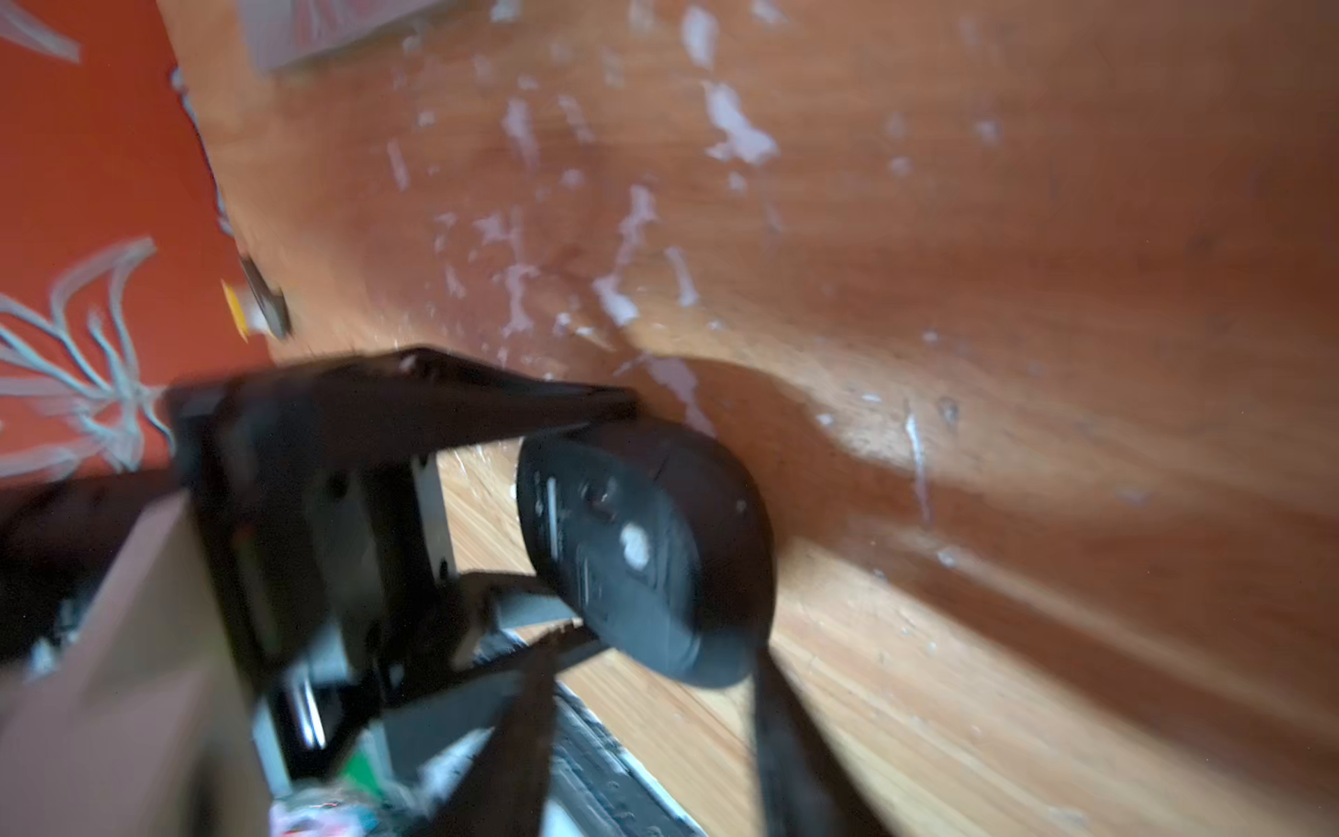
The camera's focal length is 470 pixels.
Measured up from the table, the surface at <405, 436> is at six centimetres.
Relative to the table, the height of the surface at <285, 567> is nine centimetres.
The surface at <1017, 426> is zero centimetres above the table.
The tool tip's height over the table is five centimetres.
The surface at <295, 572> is nine centimetres above the table.
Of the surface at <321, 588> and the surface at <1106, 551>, the surface at <321, 588> is higher.
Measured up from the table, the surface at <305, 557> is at nine centimetres.
